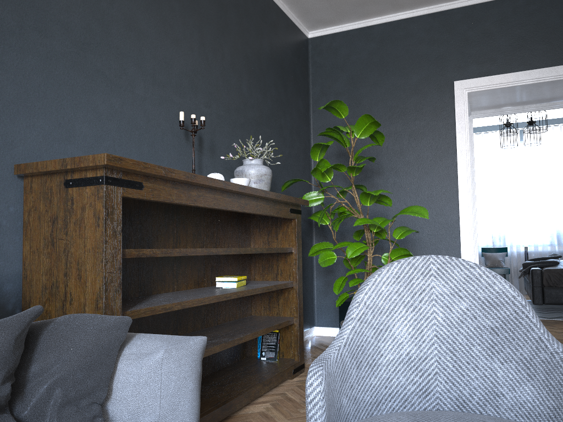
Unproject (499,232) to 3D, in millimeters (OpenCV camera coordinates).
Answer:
(3698, 236, 8270)

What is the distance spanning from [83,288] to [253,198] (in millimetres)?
1204

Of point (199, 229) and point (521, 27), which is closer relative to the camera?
point (199, 229)

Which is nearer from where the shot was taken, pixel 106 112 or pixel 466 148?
pixel 106 112

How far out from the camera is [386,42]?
4.58m

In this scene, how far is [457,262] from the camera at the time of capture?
134 centimetres

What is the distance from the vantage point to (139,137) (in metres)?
2.51

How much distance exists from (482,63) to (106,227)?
3717 millimetres

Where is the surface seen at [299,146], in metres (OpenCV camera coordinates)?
(0.17, -0.67, 4.55)

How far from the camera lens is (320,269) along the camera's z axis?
473cm

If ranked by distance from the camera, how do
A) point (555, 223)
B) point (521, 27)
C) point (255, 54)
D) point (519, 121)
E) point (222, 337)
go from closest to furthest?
1. point (222, 337)
2. point (255, 54)
3. point (521, 27)
4. point (555, 223)
5. point (519, 121)

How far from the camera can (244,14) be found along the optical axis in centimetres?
365

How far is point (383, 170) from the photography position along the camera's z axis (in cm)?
453

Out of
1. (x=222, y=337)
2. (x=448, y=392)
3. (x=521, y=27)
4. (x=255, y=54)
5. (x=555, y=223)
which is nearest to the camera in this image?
(x=448, y=392)

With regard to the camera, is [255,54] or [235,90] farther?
[255,54]

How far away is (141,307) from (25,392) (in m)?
0.85

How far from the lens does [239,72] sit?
3.53 metres

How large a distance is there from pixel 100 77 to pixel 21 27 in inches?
16.5

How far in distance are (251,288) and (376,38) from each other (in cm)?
301

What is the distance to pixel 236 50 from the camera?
11.5 ft

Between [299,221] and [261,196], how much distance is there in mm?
668

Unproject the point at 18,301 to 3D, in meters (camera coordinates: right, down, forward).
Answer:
(-0.99, 0.31, 1.84)

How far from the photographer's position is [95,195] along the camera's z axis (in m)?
1.71
